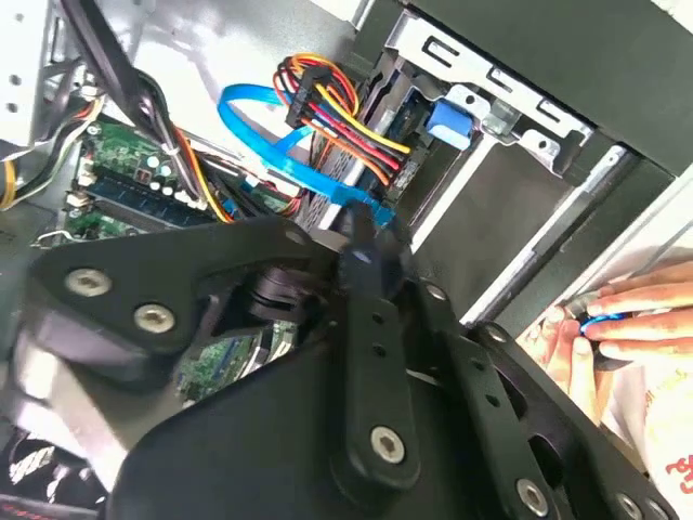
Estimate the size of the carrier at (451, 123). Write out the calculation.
Actual size ≈ 1.8 cm
Opposite edges: (431, 113), (472, 134)
Size in the image = √((472 - 431)² + (134 - 113)²) = 46 px
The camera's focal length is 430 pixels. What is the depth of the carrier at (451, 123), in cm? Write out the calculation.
Depth = focal length × actual size / size in the image = 430 × 1.8 / 46 = 16.8 cm
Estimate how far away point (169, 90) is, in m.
0.297
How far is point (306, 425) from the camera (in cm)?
7.0
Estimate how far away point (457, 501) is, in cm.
6.7
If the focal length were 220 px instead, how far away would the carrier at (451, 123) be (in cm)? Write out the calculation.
Depth = focal length × actual size / size in the image = 220 × 1.8 / 46 = 8.6 cm
